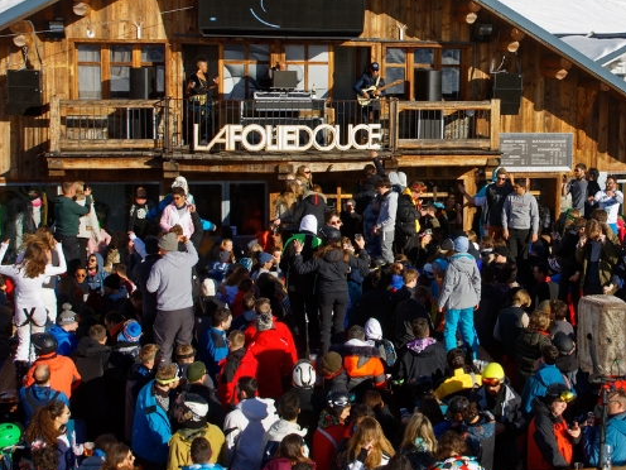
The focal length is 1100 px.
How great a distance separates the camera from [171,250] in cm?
1104

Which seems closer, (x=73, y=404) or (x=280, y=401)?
(x=280, y=401)

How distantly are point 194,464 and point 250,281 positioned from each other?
4349 mm

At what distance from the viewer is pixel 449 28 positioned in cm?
1851

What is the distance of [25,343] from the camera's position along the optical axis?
11.1m

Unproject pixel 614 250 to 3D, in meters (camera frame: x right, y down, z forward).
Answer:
(3.62, 0.20, 12.98)

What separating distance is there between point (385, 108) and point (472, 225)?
8.14 ft

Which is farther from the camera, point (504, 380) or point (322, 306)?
point (322, 306)

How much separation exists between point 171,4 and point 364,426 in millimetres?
11508

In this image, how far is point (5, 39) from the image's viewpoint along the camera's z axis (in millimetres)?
17187

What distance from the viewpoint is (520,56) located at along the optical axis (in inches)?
729

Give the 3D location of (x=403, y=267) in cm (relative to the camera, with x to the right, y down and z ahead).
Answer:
(96, 34, 1163)

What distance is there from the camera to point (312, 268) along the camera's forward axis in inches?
488

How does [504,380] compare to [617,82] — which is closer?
[504,380]

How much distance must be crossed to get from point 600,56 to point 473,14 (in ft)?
19.9

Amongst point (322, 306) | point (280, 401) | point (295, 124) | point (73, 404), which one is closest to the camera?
point (280, 401)

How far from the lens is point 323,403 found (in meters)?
9.30

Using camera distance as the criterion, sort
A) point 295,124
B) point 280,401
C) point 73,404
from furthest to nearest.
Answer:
point 295,124 > point 73,404 > point 280,401

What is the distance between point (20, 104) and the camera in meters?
17.0

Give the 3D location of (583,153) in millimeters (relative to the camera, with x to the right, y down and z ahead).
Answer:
(4760, -1420, 18921)

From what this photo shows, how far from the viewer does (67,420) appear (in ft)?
26.7

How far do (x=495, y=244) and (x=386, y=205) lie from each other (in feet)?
5.70

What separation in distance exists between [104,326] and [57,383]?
1.13m
